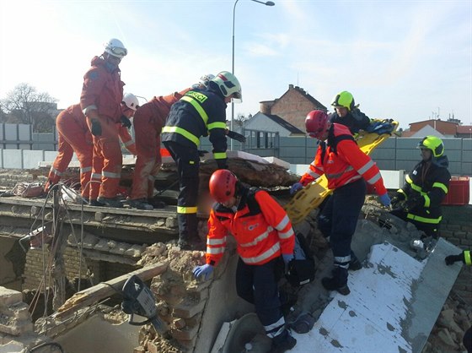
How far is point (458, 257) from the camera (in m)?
5.301
